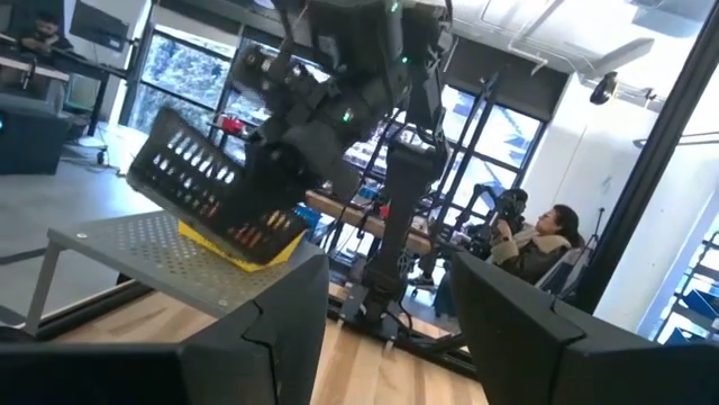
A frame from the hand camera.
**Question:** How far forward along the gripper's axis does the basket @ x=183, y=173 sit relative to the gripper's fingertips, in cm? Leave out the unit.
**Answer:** 16.6

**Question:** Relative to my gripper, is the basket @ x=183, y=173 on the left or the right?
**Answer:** left

